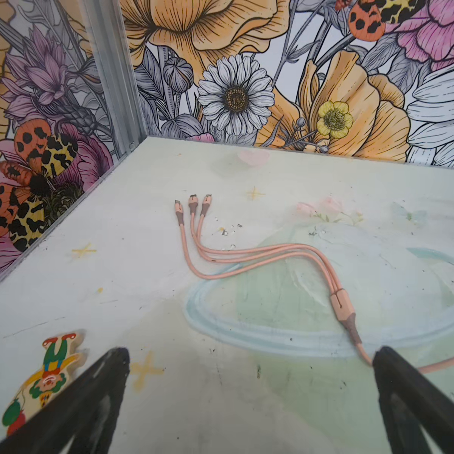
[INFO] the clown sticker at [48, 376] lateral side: left
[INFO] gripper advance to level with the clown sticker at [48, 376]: 4 centimeters
